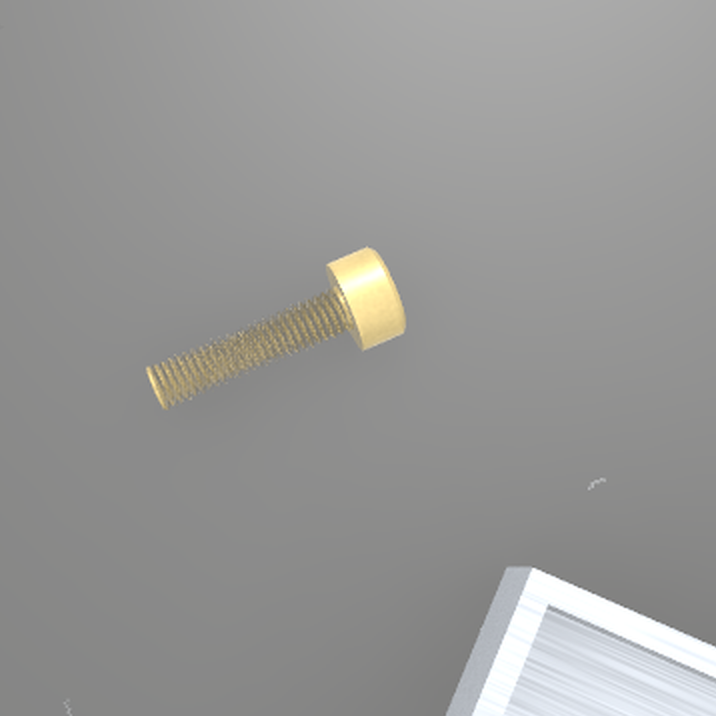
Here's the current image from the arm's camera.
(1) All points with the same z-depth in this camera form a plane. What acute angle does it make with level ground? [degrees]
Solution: 11°
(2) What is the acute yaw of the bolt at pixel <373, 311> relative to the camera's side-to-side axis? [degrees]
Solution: 24°
